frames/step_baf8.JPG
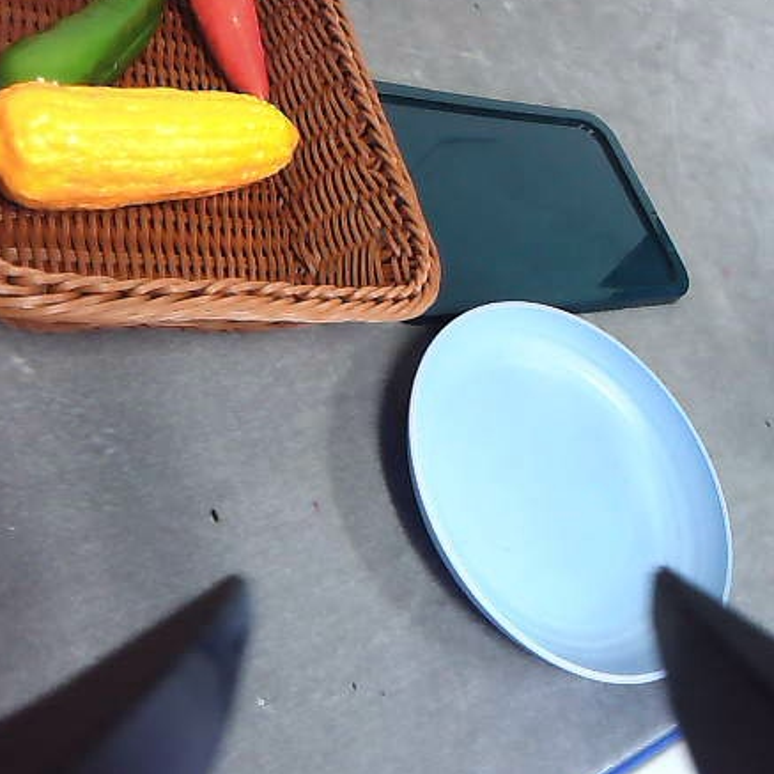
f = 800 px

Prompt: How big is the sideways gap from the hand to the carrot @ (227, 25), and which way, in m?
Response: left by 0.110

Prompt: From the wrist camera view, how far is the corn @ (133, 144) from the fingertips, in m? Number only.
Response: 0.255

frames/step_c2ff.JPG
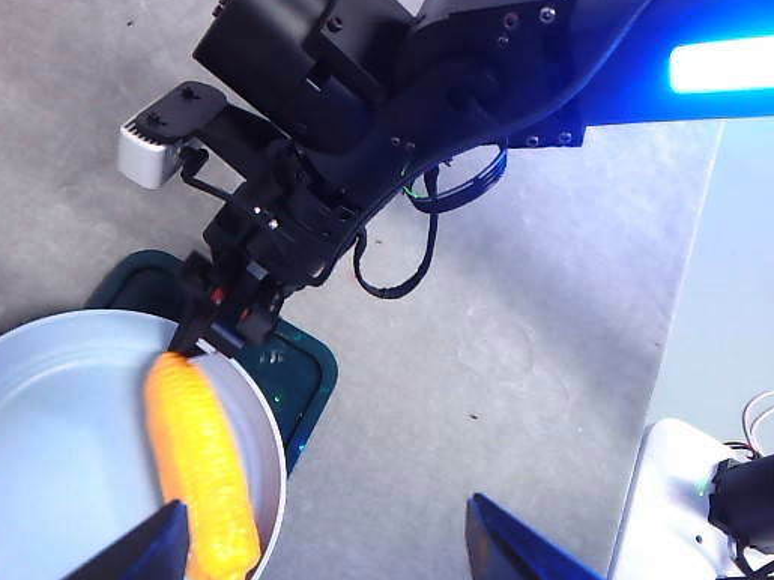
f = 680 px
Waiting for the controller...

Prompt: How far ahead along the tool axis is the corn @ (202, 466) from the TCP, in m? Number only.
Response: 0.230

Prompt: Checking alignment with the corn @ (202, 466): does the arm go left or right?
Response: left

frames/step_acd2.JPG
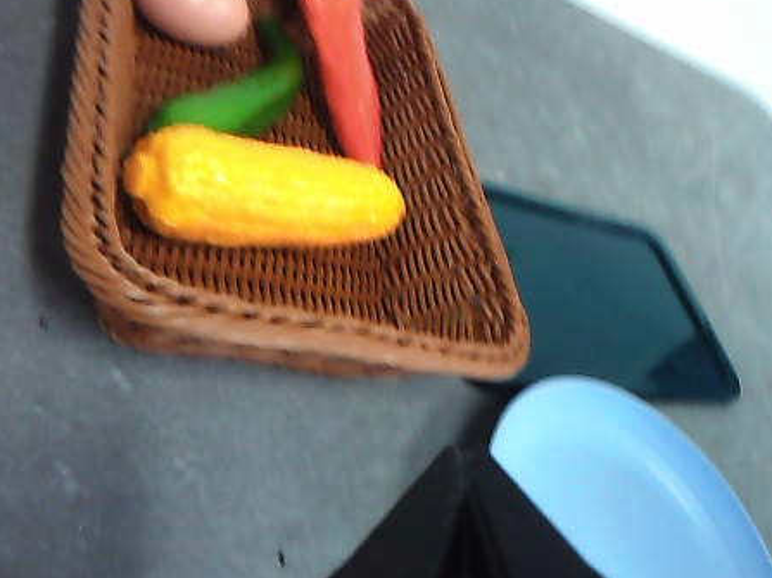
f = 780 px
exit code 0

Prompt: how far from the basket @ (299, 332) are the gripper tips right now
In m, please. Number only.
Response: 0.166

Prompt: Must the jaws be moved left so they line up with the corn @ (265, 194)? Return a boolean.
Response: True

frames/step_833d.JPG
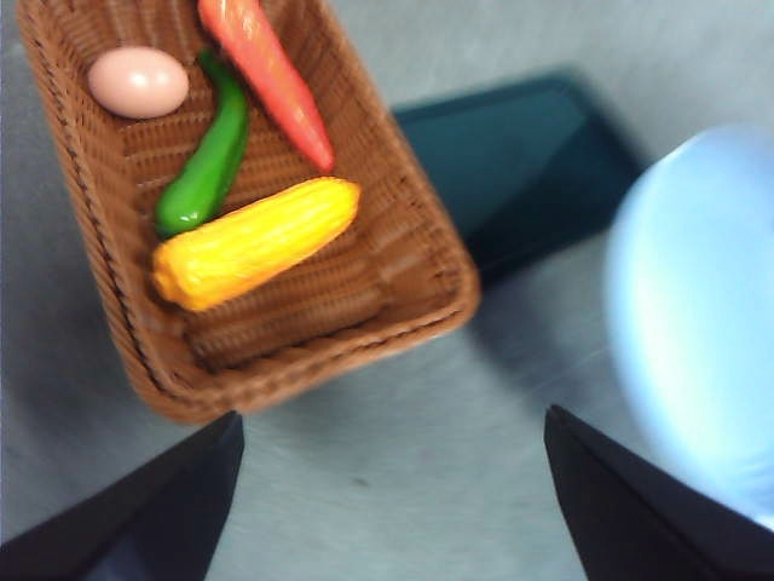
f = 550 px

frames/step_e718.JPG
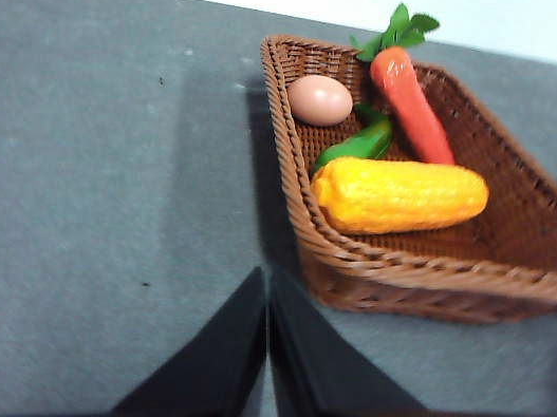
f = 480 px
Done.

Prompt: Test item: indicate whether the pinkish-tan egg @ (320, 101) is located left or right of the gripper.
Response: right

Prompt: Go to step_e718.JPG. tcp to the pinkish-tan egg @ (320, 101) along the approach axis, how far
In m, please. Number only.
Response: 0.298

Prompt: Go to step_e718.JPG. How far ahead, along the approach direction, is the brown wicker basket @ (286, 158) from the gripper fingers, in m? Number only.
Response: 0.154

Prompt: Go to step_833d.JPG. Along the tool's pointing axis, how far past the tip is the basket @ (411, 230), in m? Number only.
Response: 0.242

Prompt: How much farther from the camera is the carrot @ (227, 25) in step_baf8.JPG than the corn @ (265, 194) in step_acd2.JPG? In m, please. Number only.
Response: 0.069

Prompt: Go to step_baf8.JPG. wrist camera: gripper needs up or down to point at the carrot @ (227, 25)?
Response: up

